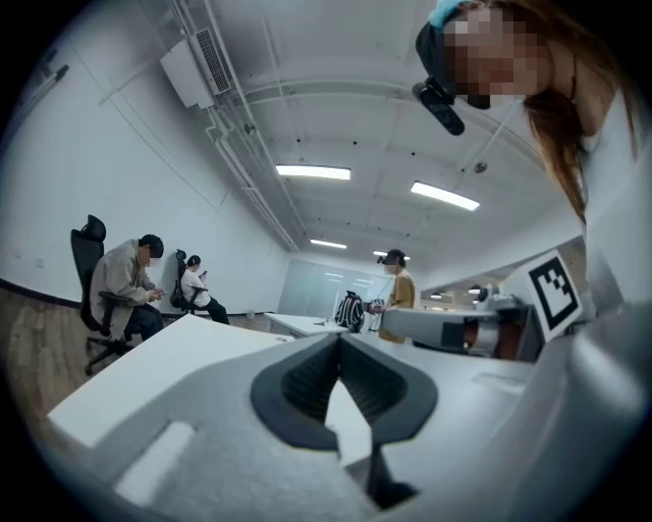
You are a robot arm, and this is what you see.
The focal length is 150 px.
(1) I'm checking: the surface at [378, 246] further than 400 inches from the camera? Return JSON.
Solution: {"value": false}
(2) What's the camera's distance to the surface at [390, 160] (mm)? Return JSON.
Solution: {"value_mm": 2439}
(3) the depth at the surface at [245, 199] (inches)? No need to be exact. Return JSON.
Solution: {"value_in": 121}
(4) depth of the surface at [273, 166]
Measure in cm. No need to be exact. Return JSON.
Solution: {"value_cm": 224}
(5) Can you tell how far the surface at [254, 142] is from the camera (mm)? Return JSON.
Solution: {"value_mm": 2154}
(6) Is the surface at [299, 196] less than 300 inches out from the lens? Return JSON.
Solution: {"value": true}
